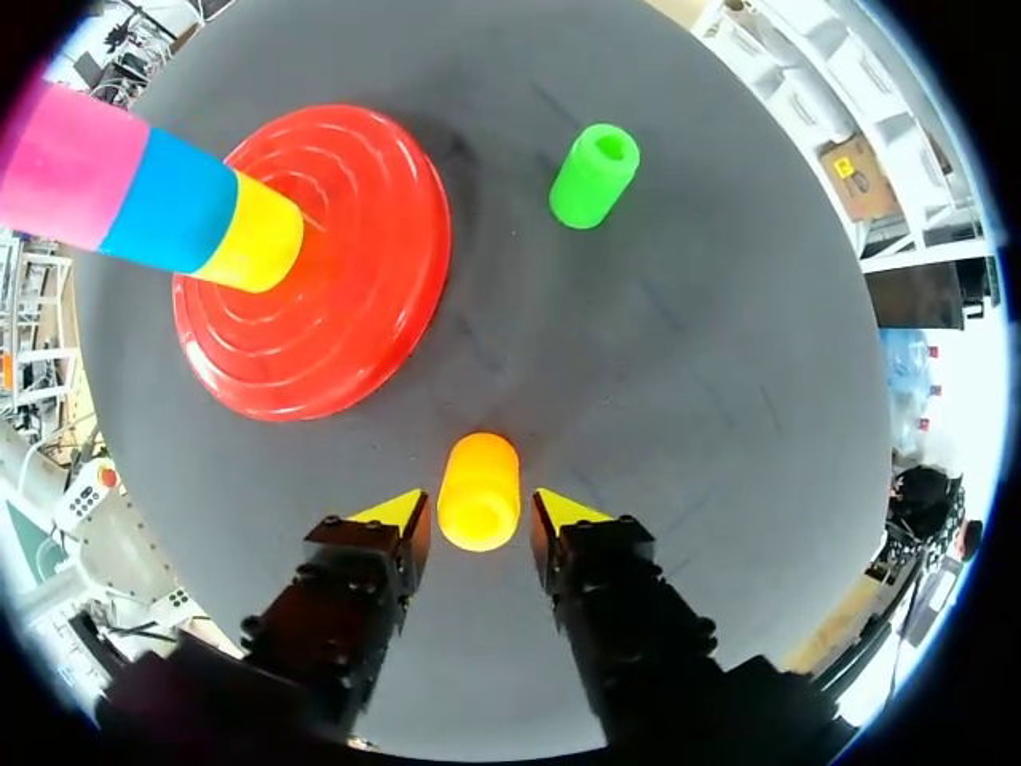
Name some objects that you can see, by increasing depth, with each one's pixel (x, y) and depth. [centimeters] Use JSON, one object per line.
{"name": "green cylinder", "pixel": [603, 160], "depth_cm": 9.3}
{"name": "orange cylinder", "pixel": [479, 495], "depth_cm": 10.0}
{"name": "red round plate", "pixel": [366, 281], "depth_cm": 12.7}

